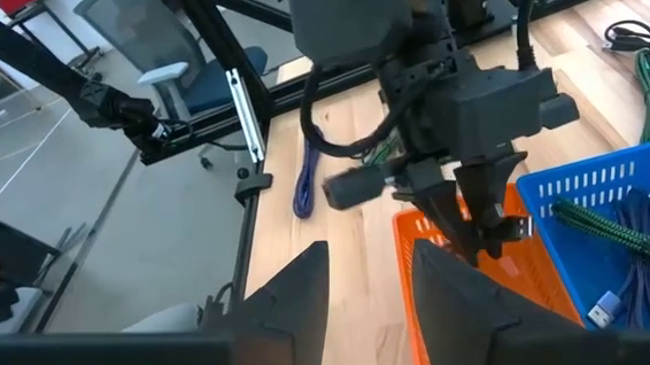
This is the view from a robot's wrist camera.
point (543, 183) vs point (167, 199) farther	Point (167, 199).
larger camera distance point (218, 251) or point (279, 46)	Point (279, 46).
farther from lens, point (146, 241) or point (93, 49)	Point (93, 49).
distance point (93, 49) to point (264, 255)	5.82 m.
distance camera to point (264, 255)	0.46 m.
